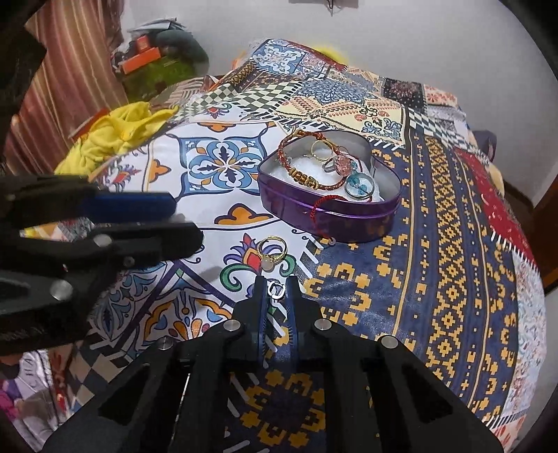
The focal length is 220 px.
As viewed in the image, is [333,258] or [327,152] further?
[327,152]

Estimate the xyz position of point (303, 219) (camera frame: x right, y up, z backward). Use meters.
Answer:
(0.021, 0.007, -0.140)

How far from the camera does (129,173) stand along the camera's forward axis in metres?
0.15

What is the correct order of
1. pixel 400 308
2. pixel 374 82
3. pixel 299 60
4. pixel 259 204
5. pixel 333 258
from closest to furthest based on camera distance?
pixel 400 308, pixel 333 258, pixel 259 204, pixel 299 60, pixel 374 82

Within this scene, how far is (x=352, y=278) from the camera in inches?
4.74

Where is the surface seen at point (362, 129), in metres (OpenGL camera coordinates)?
(0.110, 0.122, -0.223)

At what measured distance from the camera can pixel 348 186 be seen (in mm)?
145

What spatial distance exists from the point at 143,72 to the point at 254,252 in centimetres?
164.1

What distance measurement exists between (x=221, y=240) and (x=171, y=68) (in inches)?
66.23

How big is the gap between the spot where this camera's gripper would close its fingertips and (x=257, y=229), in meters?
0.04

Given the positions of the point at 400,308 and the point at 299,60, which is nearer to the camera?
the point at 400,308

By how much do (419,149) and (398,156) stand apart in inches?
1.61

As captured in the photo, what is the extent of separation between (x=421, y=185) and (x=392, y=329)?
138 mm

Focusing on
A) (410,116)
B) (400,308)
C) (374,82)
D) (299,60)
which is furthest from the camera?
(374,82)

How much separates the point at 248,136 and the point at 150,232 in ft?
0.57

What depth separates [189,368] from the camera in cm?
6.4

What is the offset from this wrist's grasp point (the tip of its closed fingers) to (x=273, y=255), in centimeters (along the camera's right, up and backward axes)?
(0.0, 2.1, -0.9)

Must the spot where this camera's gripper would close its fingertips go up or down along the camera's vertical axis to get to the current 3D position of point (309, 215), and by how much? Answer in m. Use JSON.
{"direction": "up", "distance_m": 0.046}

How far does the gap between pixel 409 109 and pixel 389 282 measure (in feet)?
0.98

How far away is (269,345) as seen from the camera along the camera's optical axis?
10.0 centimetres

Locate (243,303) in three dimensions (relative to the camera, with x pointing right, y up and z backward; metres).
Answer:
(-0.013, -0.034, -0.097)

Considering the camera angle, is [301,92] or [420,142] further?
[301,92]

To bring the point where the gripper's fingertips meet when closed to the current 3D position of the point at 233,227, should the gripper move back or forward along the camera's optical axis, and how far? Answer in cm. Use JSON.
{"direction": "forward", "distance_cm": 1.9}

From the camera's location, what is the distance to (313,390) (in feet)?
0.27

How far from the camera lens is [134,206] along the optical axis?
10.2cm

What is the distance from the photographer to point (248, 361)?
0.220 ft

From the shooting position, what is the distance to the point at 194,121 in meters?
0.21
